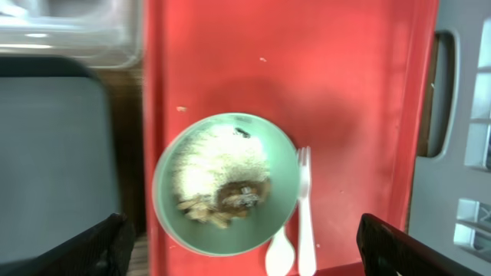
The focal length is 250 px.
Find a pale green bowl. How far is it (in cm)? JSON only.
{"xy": [210, 241], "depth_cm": 21.4}
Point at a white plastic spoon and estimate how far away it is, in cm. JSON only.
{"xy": [280, 254], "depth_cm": 27.1}
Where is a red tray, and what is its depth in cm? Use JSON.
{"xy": [311, 64], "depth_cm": 25.3}
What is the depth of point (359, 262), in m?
0.315
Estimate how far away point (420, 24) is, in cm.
28.0
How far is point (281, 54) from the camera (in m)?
0.242
